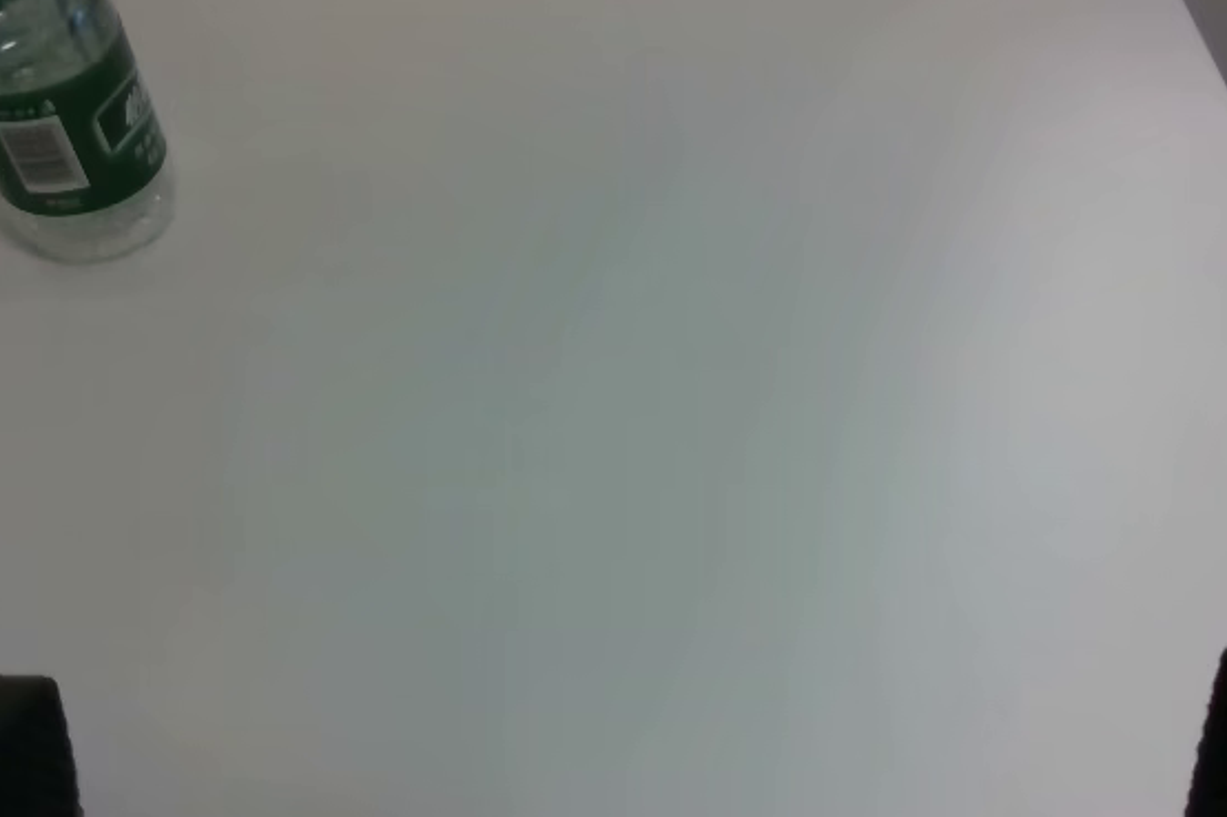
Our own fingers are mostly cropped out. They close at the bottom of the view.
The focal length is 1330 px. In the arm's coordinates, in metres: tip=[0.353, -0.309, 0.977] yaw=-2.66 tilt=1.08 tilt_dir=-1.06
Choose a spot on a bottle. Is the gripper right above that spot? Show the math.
Bottle: pixel (7, 3)
Going straight down, the gripper lands: below the picture
Offset right in the picture ≈ -0.176 m
Offset up in the picture ≈ 0.293 m
Picture right, in the arm's axes = (cos(yaw), sin(yaw)) = (cos(-2.66), sin(-2.66)) = (-0.886, -0.463)
Picture up, in the arm's axes = (-sin(yaw), cos(yaw)) = (0.463, -0.886)
Move = offset right × picture right + offset up × picture up = -0.176 × (-0.886, -0.463) + 0.293 × (0.463, -0.886) = (0.292, -0.178) m
New position = tip + move = (0.353, -0.309) + (0.292, -0.178) = (0.645, -0.487) m
Distance to move = √(0.292² + (-0.178)²) = 0.342 m
Lined up (within 0.02 m)? 0.342 ≥ 0.02, so no
